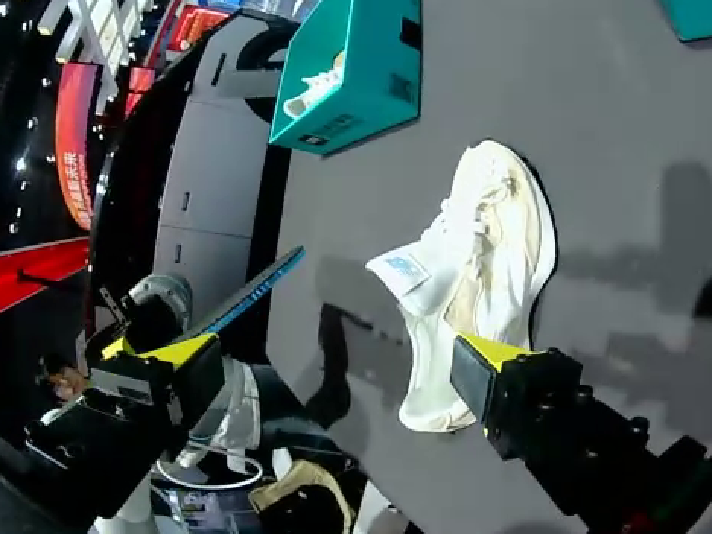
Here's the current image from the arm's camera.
Estimate the camera's range to the spot at (580, 355). Answer in centimeters. 24 centimetres
what is distance of the spot at (95, 242) to the camera
Answer in centimeters. 196 centimetres
Depth order question: does the spot at (125, 46) come after the spot at (189, 120) going away from the camera? yes
What is the distance between the camera and the spot at (546, 169)? Answer in centimeters. 28 centimetres
How far does the camera sit from the spot at (210, 210)? Answer in centimeters. 240 centimetres
